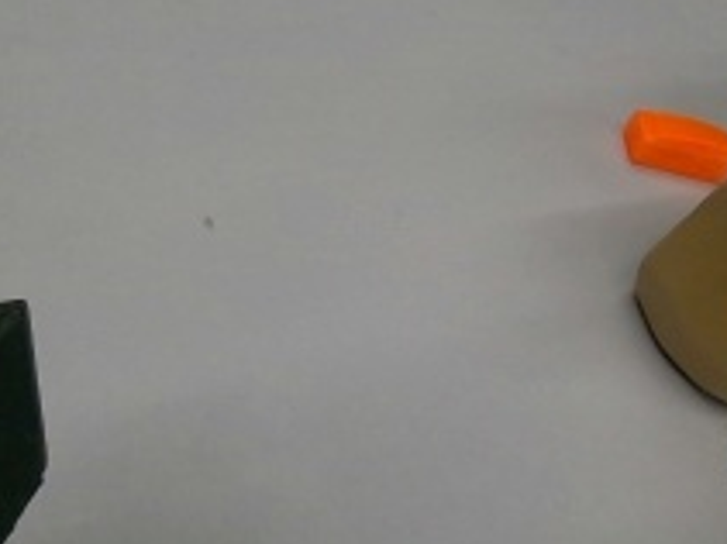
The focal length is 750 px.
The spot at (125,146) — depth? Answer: That's 9.8 in.
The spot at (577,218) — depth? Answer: That's 11.1 in.
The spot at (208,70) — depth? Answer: That's 11.3 in.
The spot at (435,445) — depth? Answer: That's 7.9 in.
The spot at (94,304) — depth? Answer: That's 8.1 in.
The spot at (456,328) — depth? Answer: That's 9.1 in.
